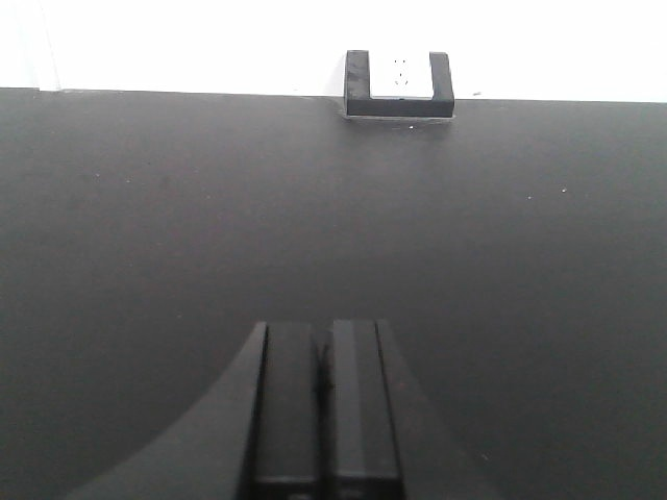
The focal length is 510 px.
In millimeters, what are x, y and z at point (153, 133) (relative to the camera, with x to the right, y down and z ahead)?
(-203, -113, 627)

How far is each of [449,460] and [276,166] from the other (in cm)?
50.1

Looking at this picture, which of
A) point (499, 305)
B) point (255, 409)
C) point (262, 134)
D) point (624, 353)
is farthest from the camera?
point (262, 134)

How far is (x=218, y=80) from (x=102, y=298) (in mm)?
501

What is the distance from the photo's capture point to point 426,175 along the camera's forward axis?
555mm

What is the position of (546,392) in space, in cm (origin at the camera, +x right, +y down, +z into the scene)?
(12.9, 9.4, 29.5)

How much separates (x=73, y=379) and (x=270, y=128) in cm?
43.2

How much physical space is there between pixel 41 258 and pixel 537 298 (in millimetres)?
369

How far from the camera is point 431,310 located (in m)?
0.355

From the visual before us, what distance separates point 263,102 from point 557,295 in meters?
0.505

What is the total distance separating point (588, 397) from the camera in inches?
11.47

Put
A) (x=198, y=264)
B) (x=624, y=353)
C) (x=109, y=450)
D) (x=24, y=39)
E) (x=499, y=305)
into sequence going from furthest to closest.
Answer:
1. (x=24, y=39)
2. (x=198, y=264)
3. (x=499, y=305)
4. (x=624, y=353)
5. (x=109, y=450)

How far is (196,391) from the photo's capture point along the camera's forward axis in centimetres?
28.6

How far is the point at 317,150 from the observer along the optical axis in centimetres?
60.4

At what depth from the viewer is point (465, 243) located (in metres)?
0.435

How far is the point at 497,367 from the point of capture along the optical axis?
0.311 metres

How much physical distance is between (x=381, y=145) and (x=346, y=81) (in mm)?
150

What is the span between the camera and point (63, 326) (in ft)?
1.073

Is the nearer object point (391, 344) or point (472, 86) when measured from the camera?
point (391, 344)

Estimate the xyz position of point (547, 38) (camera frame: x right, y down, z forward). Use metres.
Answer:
(0.330, -0.274, 0.751)

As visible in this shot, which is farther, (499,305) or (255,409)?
(499,305)

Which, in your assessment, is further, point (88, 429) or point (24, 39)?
point (24, 39)

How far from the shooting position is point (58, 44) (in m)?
0.742
